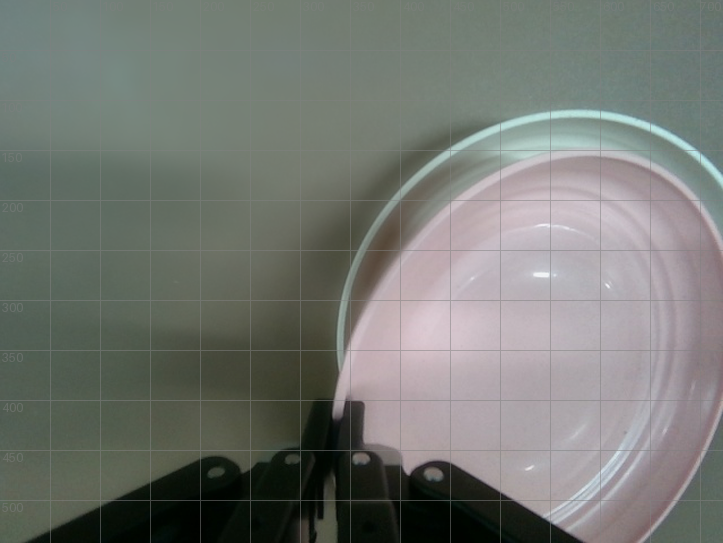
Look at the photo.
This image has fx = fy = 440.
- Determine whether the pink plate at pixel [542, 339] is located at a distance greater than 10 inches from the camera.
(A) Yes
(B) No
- B
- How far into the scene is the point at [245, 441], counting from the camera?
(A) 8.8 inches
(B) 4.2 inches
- A
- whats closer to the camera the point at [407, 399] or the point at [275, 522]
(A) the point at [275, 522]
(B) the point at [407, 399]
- A
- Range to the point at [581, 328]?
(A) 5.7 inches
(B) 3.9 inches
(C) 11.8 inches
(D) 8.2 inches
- D
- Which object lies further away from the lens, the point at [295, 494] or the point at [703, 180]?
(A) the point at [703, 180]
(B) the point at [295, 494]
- A
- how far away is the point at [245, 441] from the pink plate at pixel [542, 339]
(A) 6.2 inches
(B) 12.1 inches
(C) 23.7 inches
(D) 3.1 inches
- A
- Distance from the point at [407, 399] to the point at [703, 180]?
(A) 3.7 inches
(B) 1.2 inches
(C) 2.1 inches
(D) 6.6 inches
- D
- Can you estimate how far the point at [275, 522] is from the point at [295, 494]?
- 0.5 inches
